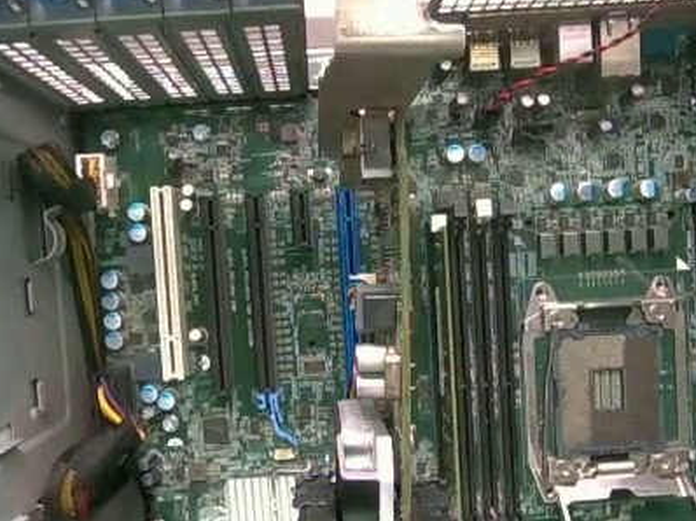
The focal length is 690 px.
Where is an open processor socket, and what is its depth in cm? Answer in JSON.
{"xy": [609, 383], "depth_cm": 31.8}
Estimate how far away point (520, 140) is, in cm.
31.3
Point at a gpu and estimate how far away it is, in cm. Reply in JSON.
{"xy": [364, 471], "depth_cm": 13.8}
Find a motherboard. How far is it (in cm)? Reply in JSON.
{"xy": [228, 322], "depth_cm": 31.3}
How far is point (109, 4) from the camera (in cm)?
20.3
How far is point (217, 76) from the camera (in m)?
0.272
